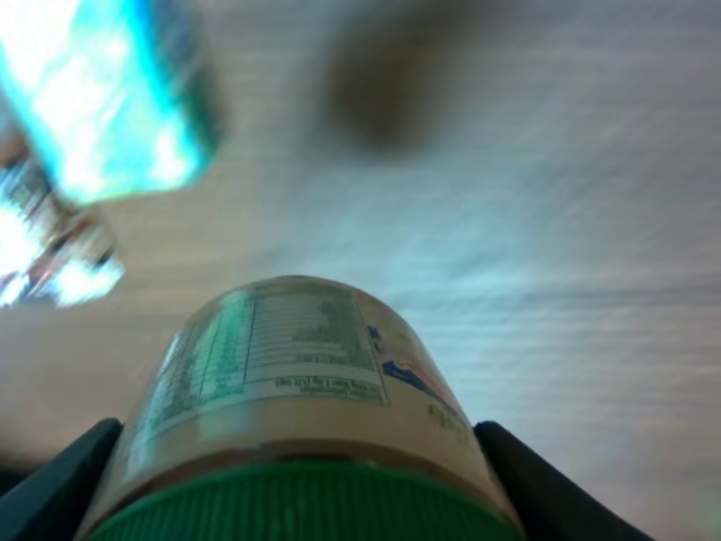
Query: The spot at column 660, row 314 or the spot at column 223, row 364, farther from camera?
Result: The spot at column 660, row 314 is further.
Query: How far off is the spot at column 230, row 197 from whoever took this picture? Report lengths in millimetres.
Result: Somewhere near 177 mm.
Query: Measured from the camera, is the spot at column 123, row 149 farther than the spot at column 455, row 221? Answer yes or no.
Result: No
Query: Tell me which of the spot at column 676, row 302 and the spot at column 487, row 48 sits nearer to the lens.
Result: It looks like the spot at column 487, row 48 is nearer.
Query: distance the spot at column 676, row 302 and the spot at column 455, row 221
Report lengths in millimetres.
Result: They're about 81 mm apart.
